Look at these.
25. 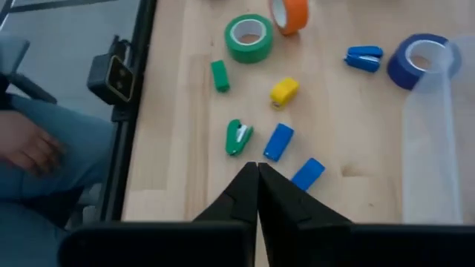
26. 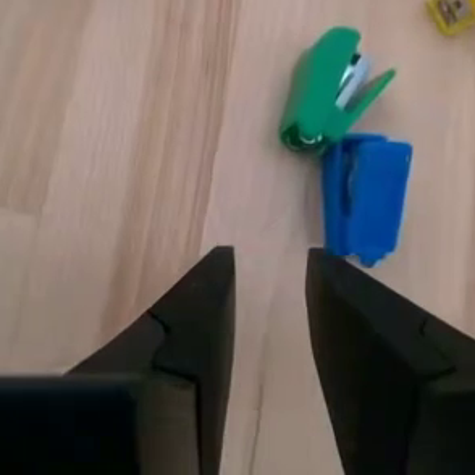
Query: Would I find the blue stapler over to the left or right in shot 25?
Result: right
